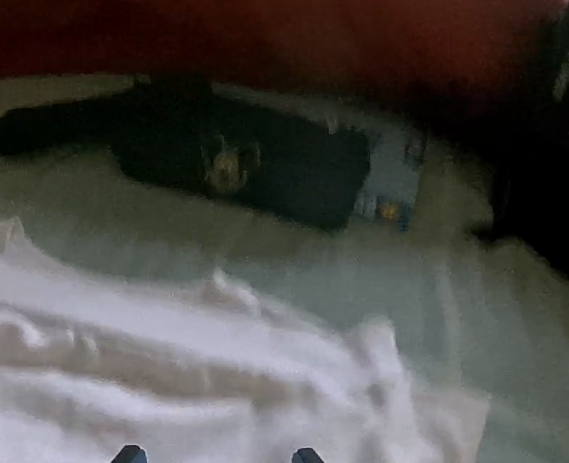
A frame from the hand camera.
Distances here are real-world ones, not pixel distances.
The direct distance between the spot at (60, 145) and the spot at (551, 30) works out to 50.3cm.
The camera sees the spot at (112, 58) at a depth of 65.9cm.
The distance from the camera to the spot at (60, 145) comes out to 48.4cm.
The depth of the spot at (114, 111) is 47.1cm.
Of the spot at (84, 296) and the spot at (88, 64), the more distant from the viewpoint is the spot at (88, 64).
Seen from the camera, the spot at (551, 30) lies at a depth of 48.3cm.
